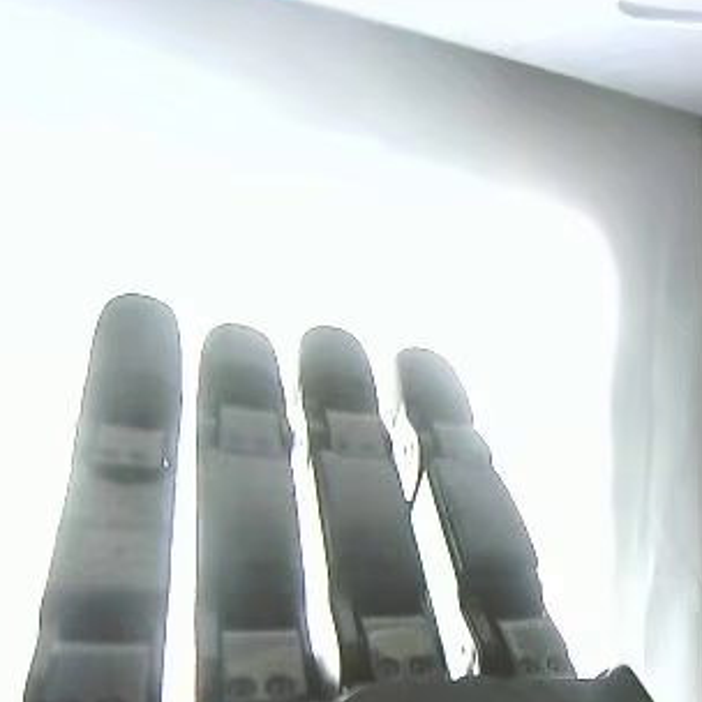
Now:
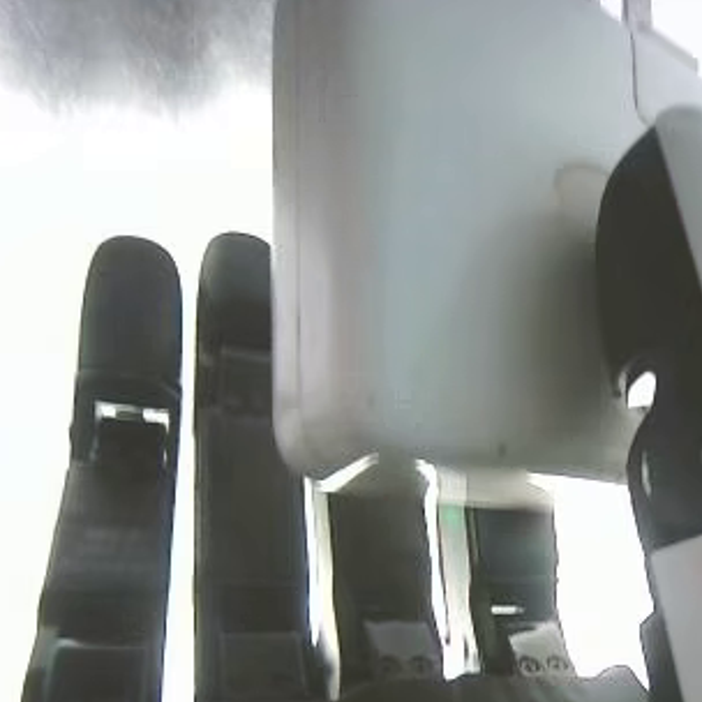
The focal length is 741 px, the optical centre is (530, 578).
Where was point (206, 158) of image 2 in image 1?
out of view
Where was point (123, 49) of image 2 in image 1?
out of view
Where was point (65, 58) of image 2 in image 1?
out of view
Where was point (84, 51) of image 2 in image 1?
out of view
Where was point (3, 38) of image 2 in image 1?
out of view
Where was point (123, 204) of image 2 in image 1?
out of view
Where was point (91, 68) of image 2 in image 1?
out of view
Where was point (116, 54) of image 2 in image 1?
out of view
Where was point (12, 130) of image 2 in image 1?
out of view
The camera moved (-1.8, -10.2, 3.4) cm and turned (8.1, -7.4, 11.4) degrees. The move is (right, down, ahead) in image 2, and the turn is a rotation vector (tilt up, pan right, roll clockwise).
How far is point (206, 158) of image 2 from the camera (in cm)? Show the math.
Same point in image 1: out of view, so can't triangulate
Depth ≈ 17.5 cm
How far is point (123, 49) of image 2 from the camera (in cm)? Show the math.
Same point in image 1: out of view, so can't triangulate
Depth ≈ 14.5 cm
